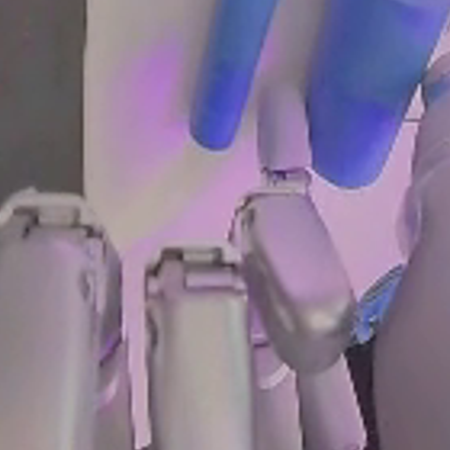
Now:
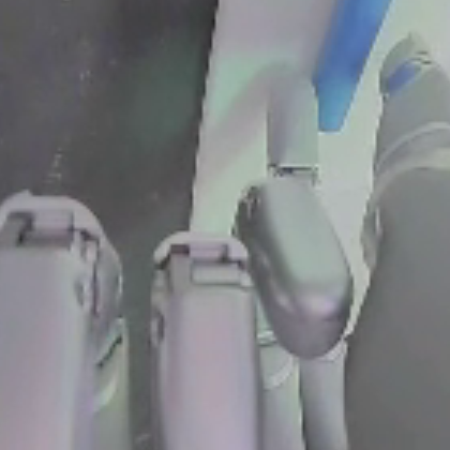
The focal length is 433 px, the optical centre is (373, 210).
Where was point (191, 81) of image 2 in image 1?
[66, 83]
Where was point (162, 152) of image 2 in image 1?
[42, 164]
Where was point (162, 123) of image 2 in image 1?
[38, 131]
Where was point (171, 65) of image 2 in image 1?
[41, 64]
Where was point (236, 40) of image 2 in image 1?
[109, 33]
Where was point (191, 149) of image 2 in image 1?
[76, 162]
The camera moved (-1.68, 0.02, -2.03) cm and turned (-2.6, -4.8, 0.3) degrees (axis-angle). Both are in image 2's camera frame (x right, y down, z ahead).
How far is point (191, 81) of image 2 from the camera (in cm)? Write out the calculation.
Match in image 1: (66, 83)
Lens distortion: too large to triangulate
Estimated depth ~ 11.6 cm
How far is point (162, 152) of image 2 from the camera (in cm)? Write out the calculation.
Match in image 1: (42, 164)
Lens distortion: too large to triangulate
Estimated depth ~ 12.6 cm
